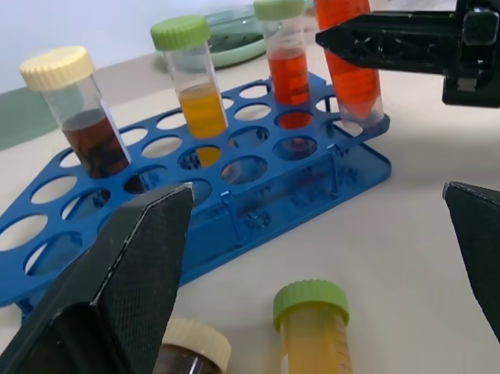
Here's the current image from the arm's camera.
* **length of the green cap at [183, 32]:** 3.4 centimeters
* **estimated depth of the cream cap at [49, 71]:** 18.5 centimeters
